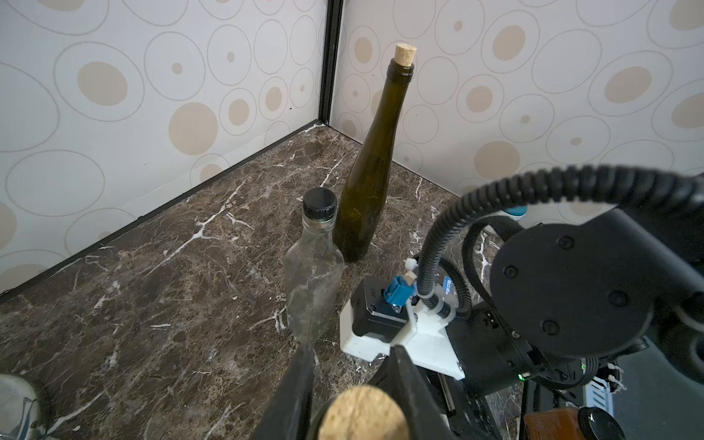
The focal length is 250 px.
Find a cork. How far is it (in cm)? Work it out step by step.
Pixel: (362, 413)
Opposite edges: (326, 412), (403, 412)
Apparent size = 403 − 326 = 77 px
Actual size ≈ 2.1 cm
Depth = focal length × actual size ÷ apparent size = 250 × 2.1 ÷ 77 = 6.8 cm
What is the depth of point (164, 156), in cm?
48.8
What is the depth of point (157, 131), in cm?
45.8
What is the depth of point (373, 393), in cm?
6.6
